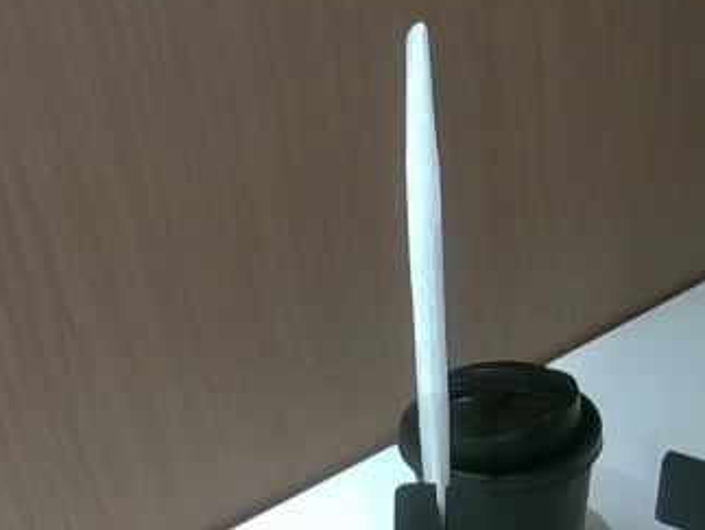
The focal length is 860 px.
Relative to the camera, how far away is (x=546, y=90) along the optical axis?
56.9 cm

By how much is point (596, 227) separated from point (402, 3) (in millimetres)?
242

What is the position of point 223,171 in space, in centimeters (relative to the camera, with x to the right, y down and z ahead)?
(-6.5, -4.7, 44.7)

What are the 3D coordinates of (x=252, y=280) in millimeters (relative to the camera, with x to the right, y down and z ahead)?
(-54, 9, 471)

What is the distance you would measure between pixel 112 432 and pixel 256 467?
9.5cm

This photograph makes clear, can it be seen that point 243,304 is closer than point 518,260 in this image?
Yes

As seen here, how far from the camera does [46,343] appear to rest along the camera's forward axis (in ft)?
1.354

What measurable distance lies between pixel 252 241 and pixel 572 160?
10.05 inches

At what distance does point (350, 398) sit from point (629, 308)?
273 millimetres

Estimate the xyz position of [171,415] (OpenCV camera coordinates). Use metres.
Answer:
(-0.096, 0.081, 0.461)

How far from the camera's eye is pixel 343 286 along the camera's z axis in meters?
0.509

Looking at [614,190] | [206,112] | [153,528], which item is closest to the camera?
[206,112]

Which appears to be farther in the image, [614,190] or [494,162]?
[614,190]

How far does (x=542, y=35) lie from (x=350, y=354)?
239 mm

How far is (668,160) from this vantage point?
66.5 cm

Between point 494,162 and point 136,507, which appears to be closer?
point 136,507

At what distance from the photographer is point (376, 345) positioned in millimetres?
534

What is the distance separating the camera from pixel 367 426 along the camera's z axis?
546 mm

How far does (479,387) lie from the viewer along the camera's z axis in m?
0.389

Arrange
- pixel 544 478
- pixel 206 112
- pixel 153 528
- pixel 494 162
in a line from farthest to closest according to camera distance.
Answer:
pixel 494 162 → pixel 153 528 → pixel 206 112 → pixel 544 478

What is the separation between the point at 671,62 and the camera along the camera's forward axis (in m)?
0.637

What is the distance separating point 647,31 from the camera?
61.3cm

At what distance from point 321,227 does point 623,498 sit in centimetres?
22.8
